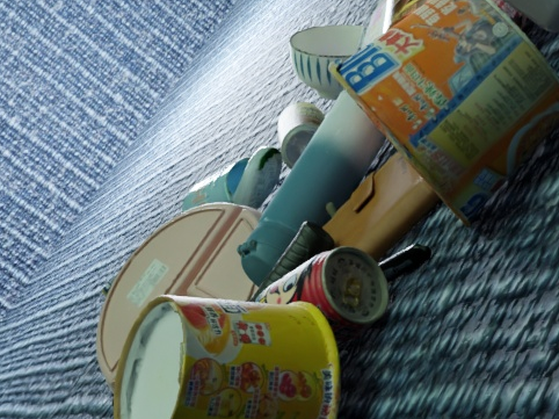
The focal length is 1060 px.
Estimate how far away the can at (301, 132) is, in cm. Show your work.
Opposite edges: (317, 106), (282, 162)
True span across the line of sight ≈ 7.6 cm
Span in the image = √((317 − 282)² + (162 − 106)²) = 66 px
Depth = focal length × true span ÷ span in the image = 1060 × 7.6 ÷ 66 = 122.1 cm
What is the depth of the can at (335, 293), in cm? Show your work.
Opposite edges: (256, 299), (388, 286)
True span across the line of sight ≈ 10.0 cm
Span in the image = √((388 − 256)² + (299 − 286)²) = 133 px
Depth = focal length × true span ÷ span in the image = 1060 × 10.0 ÷ 133 = 79.7 cm
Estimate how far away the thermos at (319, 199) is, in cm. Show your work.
Opposite edges: (365, 113), (255, 282)
True span across the line of sight ≈ 19.0 cm
Span in the image = √((365 − 255)² + (282 − 113)²) = 202 px
Depth = focal length × true span ÷ span in the image = 1060 × 19.0 ÷ 202 = 99.7 cm
